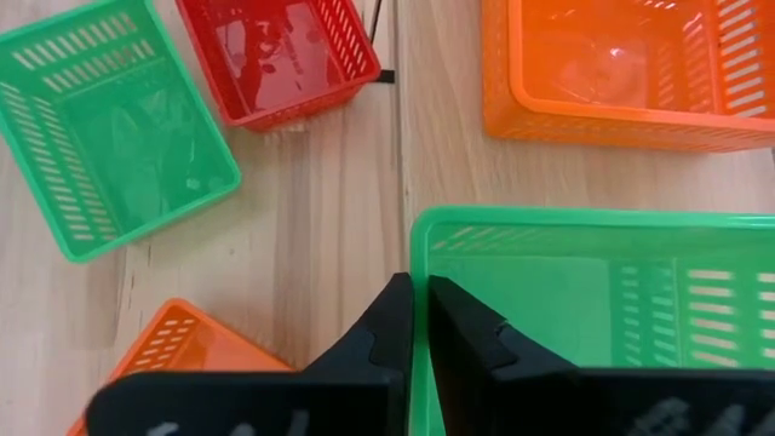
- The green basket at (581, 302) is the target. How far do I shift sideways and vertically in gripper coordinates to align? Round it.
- 0.08 m to the right / 0.04 m down
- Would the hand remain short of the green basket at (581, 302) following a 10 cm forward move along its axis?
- no
